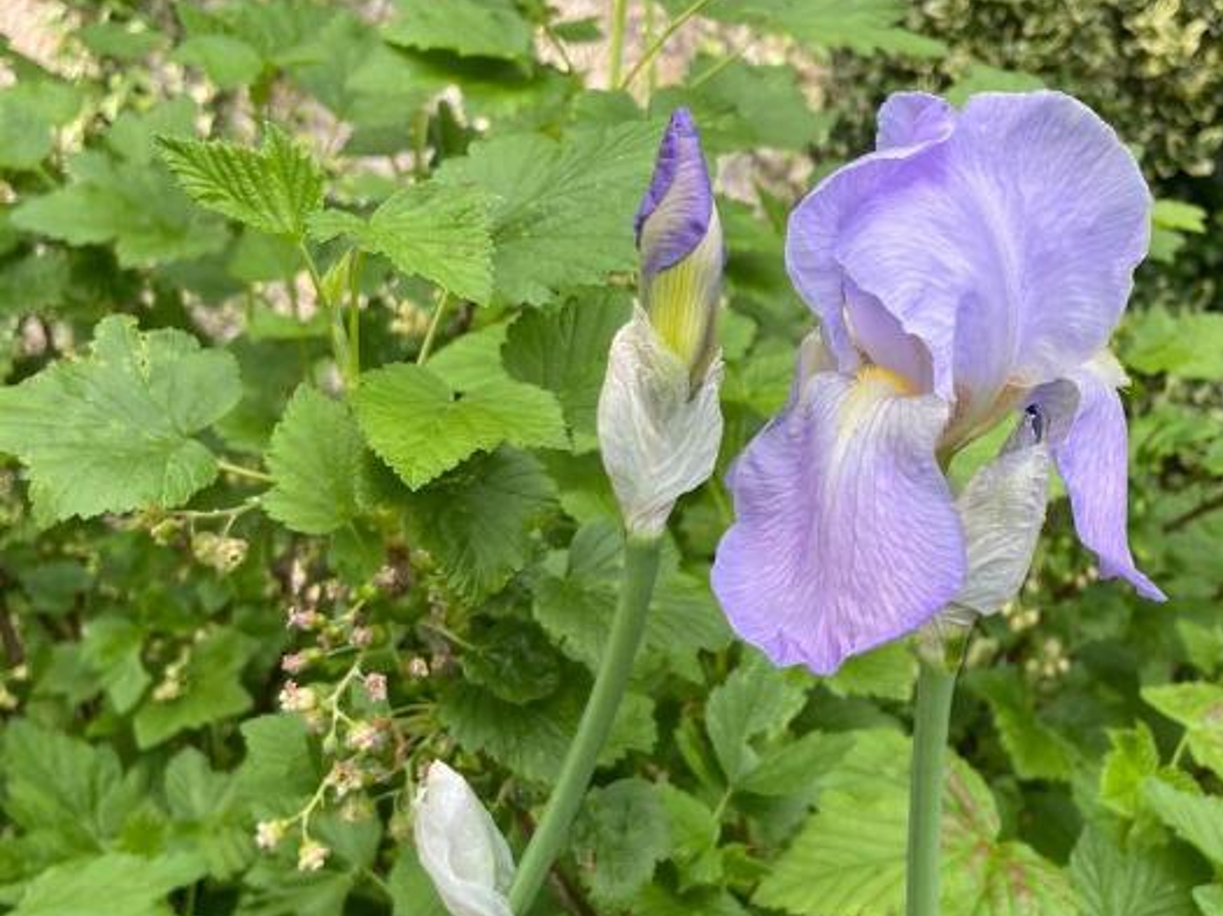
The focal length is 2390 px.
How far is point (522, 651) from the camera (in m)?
0.60
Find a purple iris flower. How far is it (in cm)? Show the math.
Pixel: (935, 364)
Opposite edges: (790, 663), (1065, 94)
Span in the image = sqrt((1065 - 790)**2 + (663 - 94)**2) = 632 px
True span ~ 11.9 cm
Depth = focal length * true span / span in the image = 2390 * 11.9 / 632 = 45.0 cm
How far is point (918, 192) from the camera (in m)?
0.45
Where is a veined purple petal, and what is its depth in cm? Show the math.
Pixel: (979, 238)
Opposite edges: (788, 266), (1147, 215)
Span in the image = sqrt((1147 - 788)**2 + (266 - 215)**2) = 363 px
True span ~ 6.9 cm
Depth = focal length * true span / span in the image = 2390 * 6.9 / 363 = 45.4 cm
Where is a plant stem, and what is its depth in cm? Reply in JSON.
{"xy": [925, 870], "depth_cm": 46.4}
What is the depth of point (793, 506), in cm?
43.6
